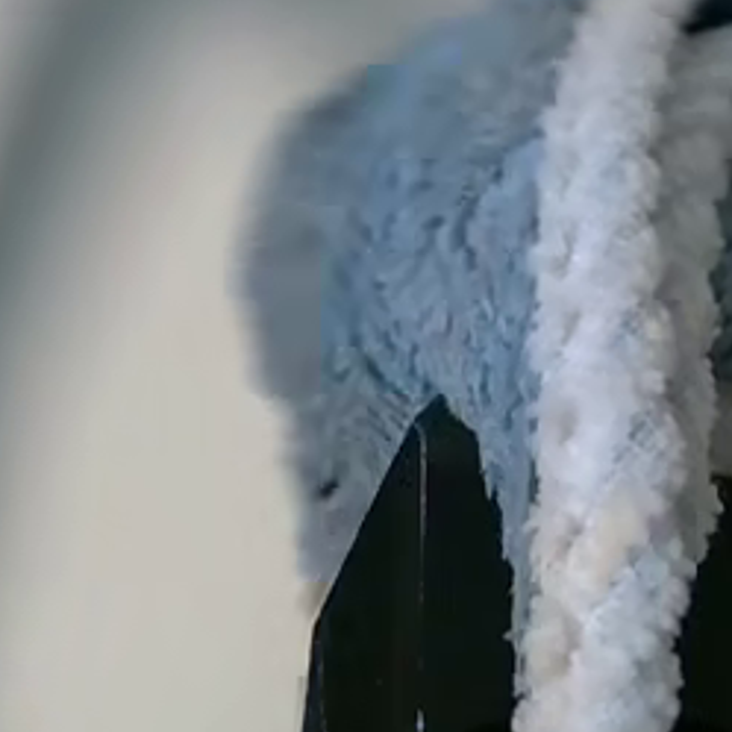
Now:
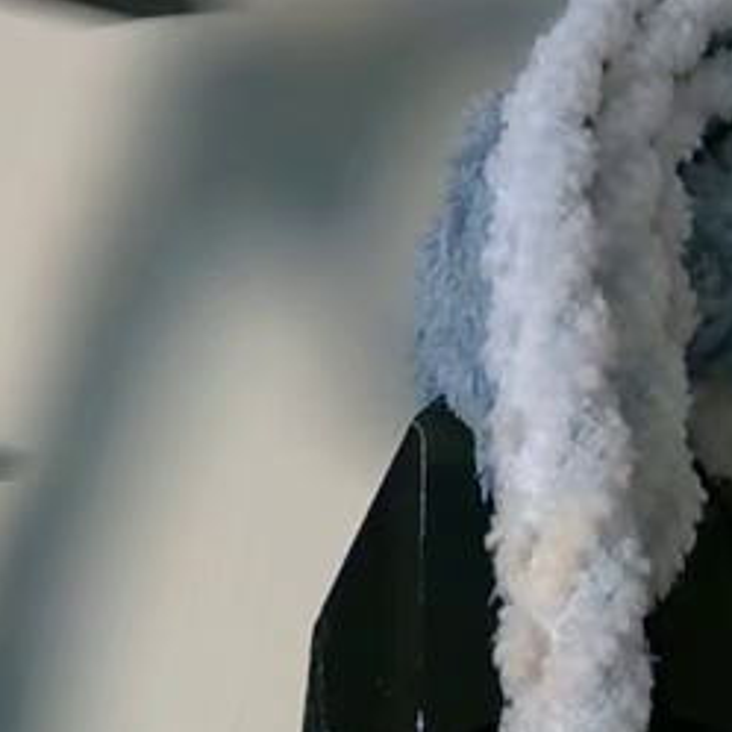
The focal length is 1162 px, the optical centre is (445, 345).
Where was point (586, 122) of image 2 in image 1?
moved
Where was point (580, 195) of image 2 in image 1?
moved
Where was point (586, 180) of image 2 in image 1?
moved
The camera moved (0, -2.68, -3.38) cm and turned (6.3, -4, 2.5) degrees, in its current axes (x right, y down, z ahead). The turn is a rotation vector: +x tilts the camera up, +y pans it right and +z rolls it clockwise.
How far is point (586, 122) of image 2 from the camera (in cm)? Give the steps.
In image 1: it moved, so can't triangulate
Estimated depth ≈ 10.2 cm
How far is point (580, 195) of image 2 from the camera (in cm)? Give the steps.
In image 1: it moved, so can't triangulate
Estimated depth ≈ 9.8 cm
